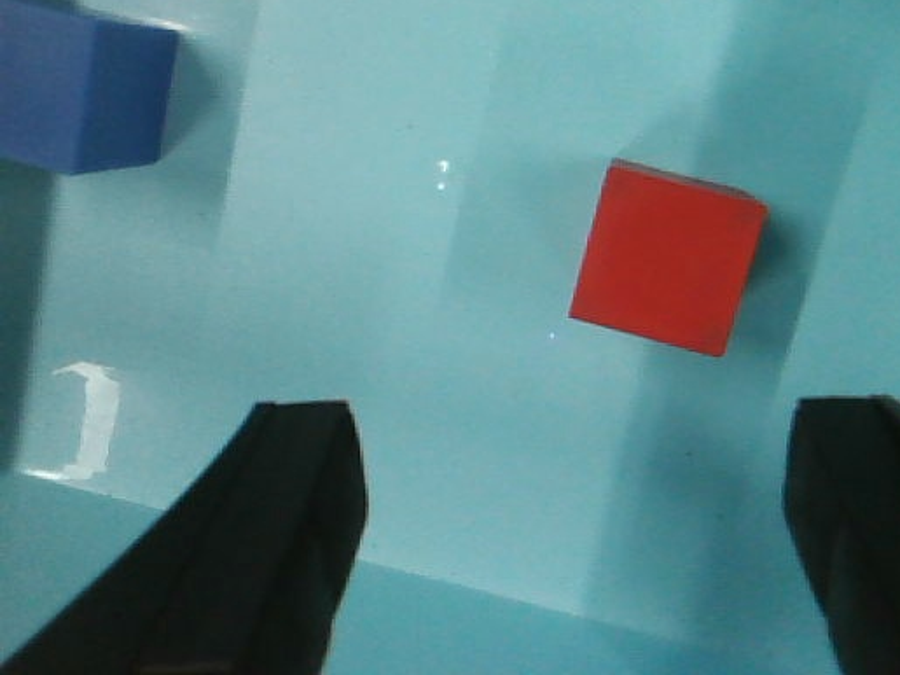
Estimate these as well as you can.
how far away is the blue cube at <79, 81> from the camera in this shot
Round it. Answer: It's roughly 8 inches from the lens.
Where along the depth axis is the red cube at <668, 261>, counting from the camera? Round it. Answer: 7 inches, roughly.
